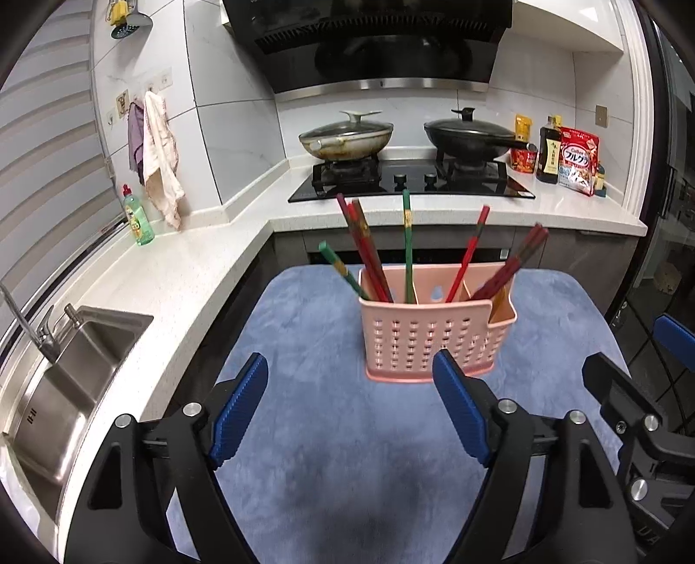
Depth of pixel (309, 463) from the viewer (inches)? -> 10.1 in.
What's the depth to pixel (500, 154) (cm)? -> 68.7 cm.
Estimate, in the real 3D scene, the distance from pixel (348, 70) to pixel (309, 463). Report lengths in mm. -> 1151 mm.
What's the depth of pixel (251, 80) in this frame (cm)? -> 73.7 cm.
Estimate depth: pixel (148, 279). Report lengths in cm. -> 52.5 cm.
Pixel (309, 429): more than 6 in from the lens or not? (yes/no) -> Yes.
